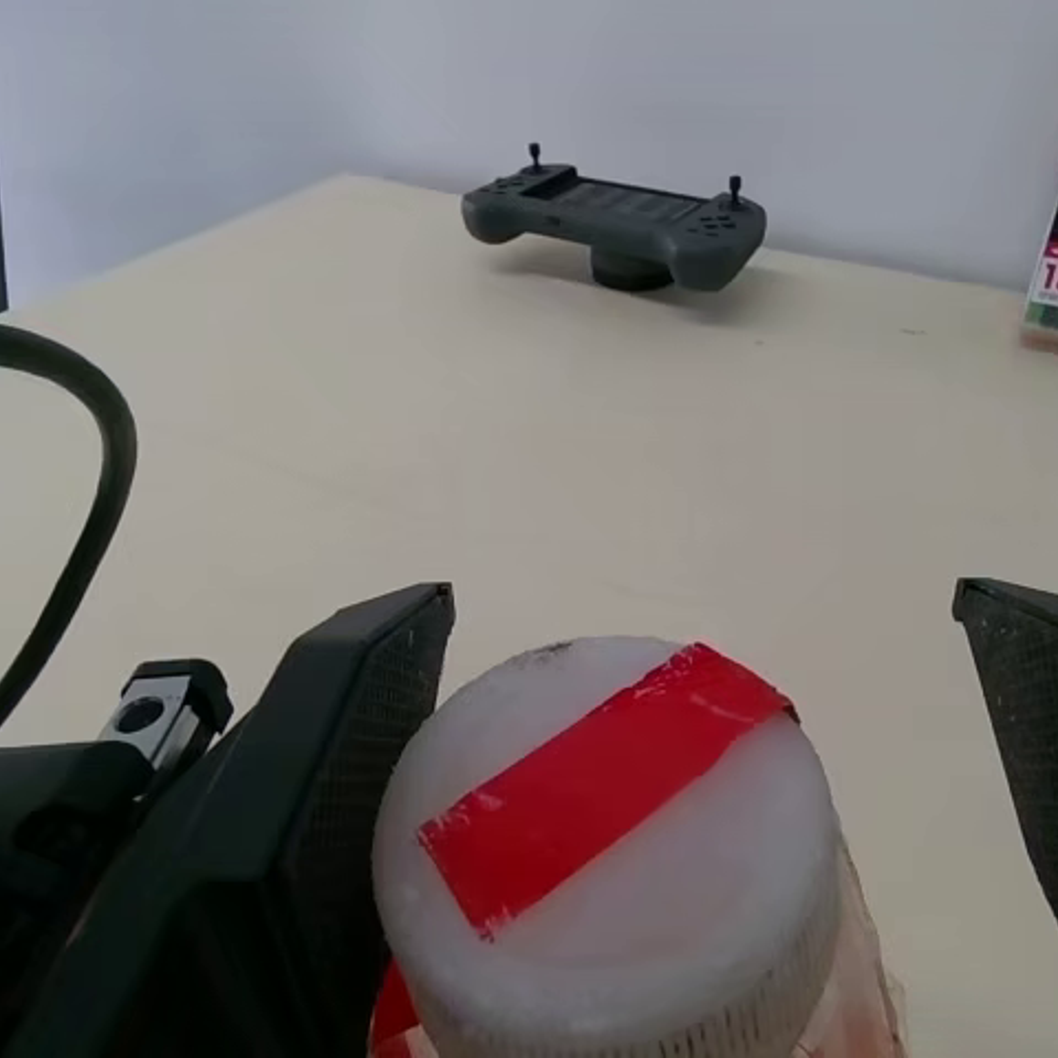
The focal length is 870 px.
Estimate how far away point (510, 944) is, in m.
0.062
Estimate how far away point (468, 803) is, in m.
0.070
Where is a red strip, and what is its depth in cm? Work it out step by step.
Pixel: (607, 825)
Edges: (566, 729), (639, 826)
Apparent span = sqrt((639 - 566)**2 + (826 - 729)**2) = 121 px
True span ~ 1.0 cm
Depth = focal length * true span / apparent span = 870 * 1.0 / 121 = 7.2 cm
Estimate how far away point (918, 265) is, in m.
0.607
